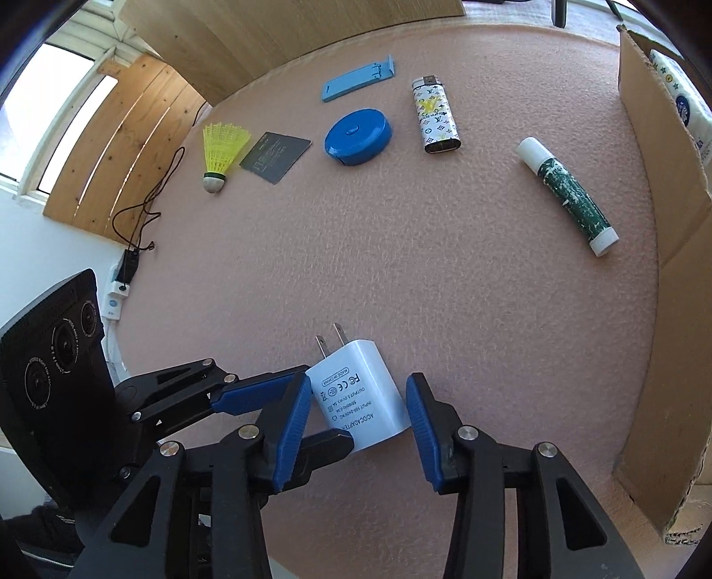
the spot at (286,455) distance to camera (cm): 7.4
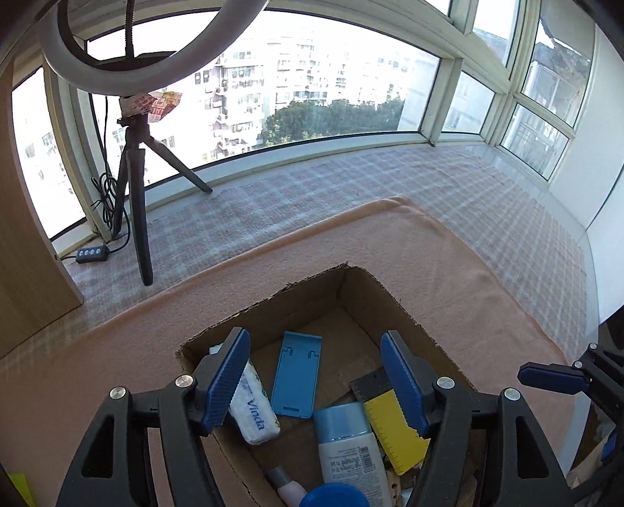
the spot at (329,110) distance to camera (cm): 48.7
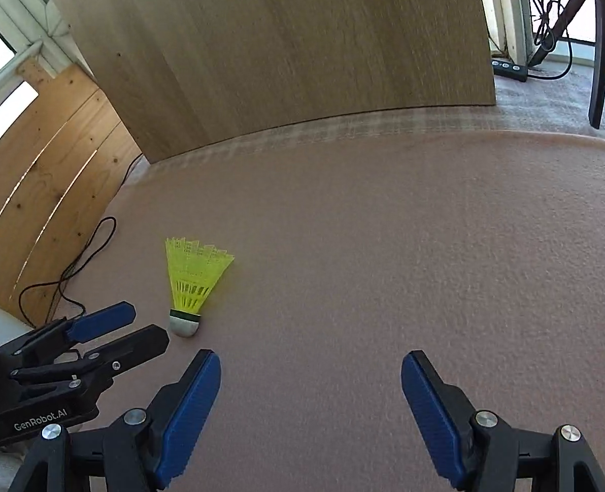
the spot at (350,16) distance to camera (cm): 24.9
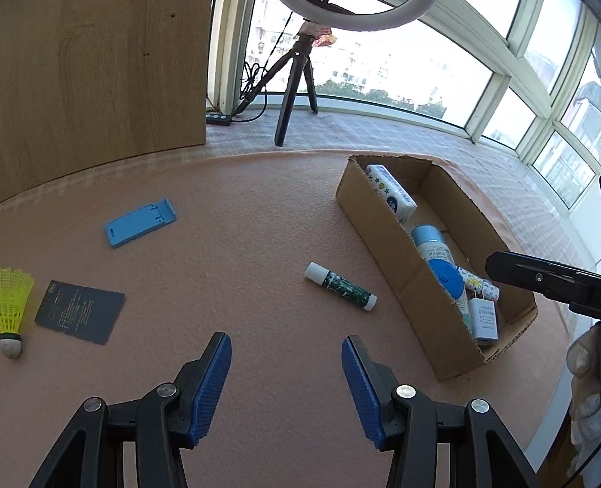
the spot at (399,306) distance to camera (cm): 25.4
